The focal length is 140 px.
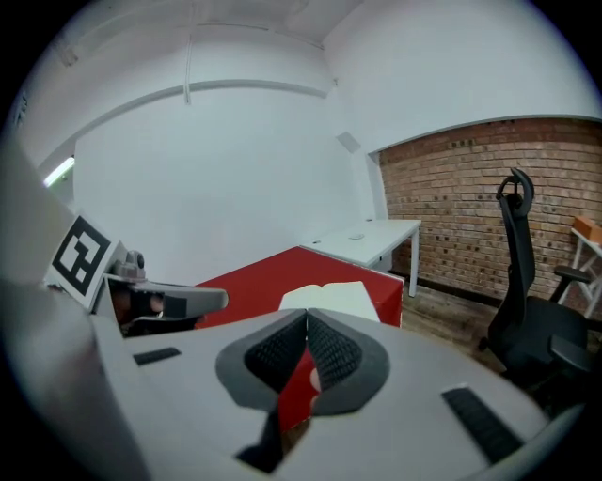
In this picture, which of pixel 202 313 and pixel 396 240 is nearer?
pixel 202 313

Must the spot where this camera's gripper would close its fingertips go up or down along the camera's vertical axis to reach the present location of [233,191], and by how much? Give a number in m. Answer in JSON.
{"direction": "up", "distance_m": 0.372}

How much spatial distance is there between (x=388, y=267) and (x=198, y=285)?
74.87 inches

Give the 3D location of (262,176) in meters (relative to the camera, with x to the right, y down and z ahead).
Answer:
(-0.296, -0.449, 0.927)

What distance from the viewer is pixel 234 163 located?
0.826 metres

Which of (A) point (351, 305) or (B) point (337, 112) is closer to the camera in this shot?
(A) point (351, 305)

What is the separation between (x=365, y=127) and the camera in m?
1.113

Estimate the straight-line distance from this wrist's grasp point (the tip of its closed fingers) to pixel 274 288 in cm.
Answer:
52.2

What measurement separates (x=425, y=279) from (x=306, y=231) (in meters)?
1.362

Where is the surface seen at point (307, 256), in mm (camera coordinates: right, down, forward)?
(13, 99, 856)

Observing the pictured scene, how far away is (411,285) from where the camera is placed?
116.4 cm

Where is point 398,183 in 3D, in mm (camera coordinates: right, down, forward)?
(921, -556, 1202)

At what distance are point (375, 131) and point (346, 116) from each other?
1.065 feet

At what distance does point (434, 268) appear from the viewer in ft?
3.637

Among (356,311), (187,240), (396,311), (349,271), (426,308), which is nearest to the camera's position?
(356,311)

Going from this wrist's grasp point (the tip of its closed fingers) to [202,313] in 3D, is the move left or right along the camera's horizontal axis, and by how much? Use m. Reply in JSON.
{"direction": "left", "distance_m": 0.100}

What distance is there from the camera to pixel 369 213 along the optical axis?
1383mm

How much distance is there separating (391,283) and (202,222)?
1.025 m

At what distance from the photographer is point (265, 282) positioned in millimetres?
656

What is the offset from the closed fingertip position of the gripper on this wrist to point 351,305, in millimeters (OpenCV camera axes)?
(143, 141, 278)

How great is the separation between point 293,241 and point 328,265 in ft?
1.538

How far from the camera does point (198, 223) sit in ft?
2.484

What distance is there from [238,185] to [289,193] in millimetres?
367

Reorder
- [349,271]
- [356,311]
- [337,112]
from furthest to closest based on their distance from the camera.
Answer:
[337,112], [349,271], [356,311]

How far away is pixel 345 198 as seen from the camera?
1.303 m

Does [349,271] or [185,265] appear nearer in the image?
[349,271]

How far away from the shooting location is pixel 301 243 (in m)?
1.117
